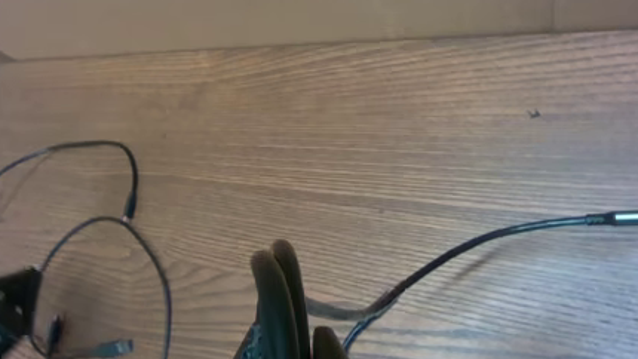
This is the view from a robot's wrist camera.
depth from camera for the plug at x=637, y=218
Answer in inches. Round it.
I'd estimate 13 in.
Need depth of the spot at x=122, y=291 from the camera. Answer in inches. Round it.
The camera is 20 in from the spot at x=122, y=291.
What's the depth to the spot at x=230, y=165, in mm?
The spot at x=230, y=165 sits about 515 mm away.
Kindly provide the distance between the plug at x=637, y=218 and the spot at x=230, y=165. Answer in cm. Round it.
Around 36 cm.
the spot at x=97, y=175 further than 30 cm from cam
Yes.
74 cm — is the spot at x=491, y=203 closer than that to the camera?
Yes.
